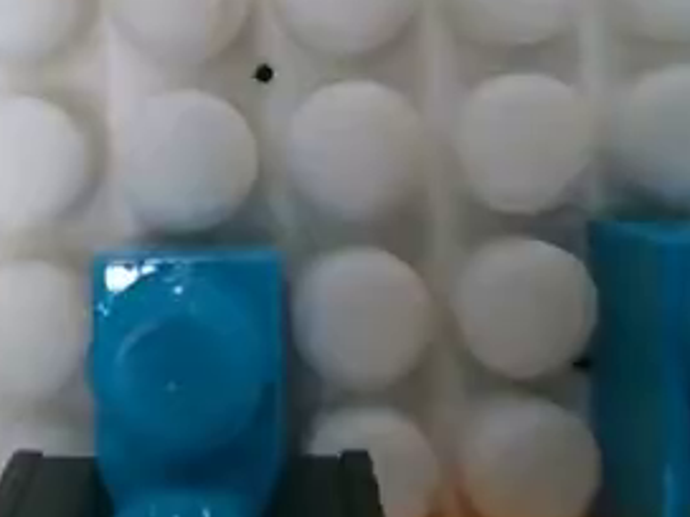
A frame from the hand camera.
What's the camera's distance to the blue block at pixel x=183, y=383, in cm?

13.6 cm

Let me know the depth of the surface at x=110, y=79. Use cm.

18.2 cm

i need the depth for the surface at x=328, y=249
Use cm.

18.9 cm

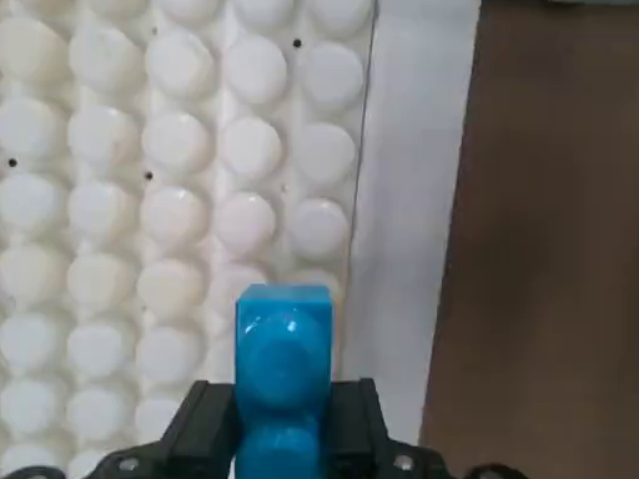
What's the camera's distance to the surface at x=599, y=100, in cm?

22.7 cm

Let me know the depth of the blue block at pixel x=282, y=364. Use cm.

12.3 cm

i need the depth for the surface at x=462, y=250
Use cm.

23.4 cm

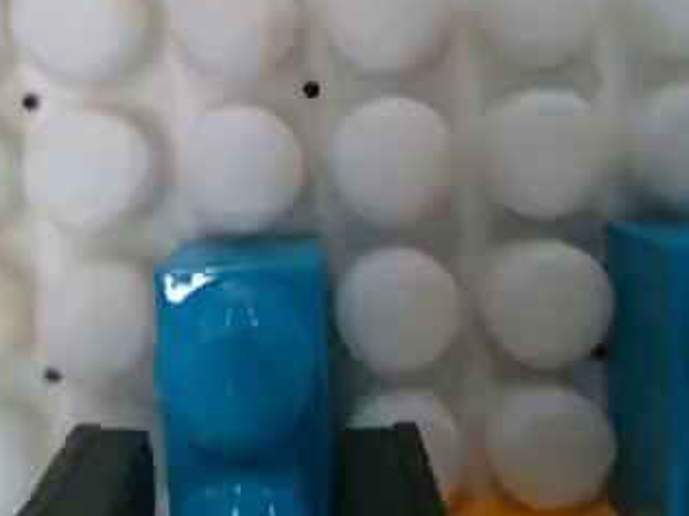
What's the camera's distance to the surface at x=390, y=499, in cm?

12.2 cm

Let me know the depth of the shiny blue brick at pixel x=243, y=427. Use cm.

14.0 cm

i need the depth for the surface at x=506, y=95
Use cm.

17.7 cm

